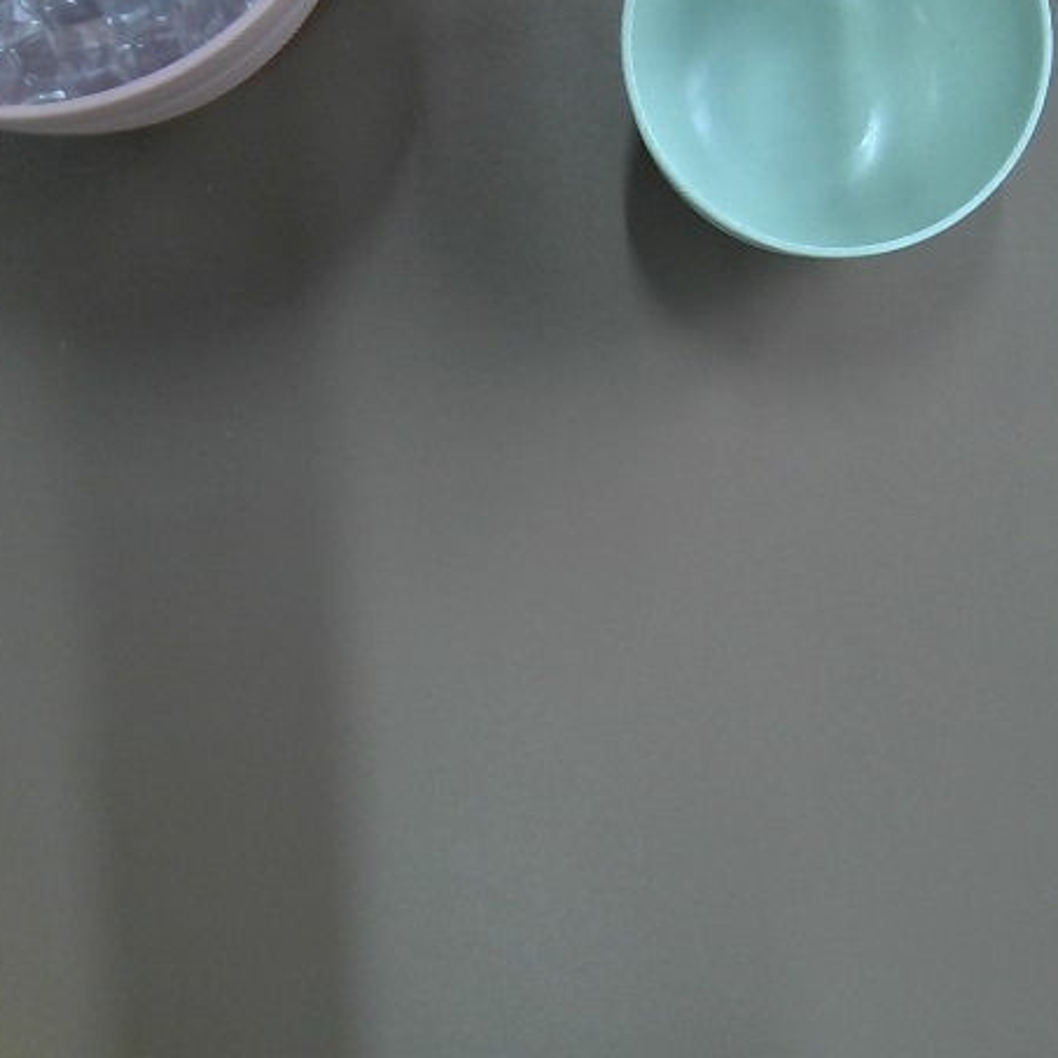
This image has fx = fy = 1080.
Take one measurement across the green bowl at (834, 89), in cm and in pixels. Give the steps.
Actual size ≈ 13.0 cm
Edges: (629, 96), (1042, 96)
Size in pixels = 1042 - 629 = 413 px
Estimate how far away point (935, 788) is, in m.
0.398
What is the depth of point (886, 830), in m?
0.397
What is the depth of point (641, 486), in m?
0.393
